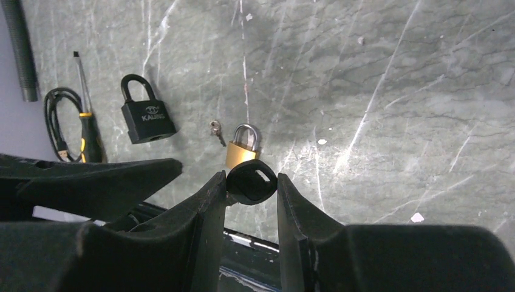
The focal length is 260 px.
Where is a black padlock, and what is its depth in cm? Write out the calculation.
Location: (147, 119)
Edge pixels: (123, 113), (162, 101)
Size in the image = sqrt((162 - 123)^2 + (113 - 101)^2) = 41 px
Real size: about 5.0 cm
Distance = focal length * real size / size in the image = 260 * 5.0 / 41 = 31.7 cm
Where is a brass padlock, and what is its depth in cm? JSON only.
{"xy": [244, 146], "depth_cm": 29.9}
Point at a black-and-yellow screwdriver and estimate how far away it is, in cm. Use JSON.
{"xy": [88, 128], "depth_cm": 44.0}
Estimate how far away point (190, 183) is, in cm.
37.0
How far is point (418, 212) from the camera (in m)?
0.23
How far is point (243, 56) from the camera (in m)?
0.28
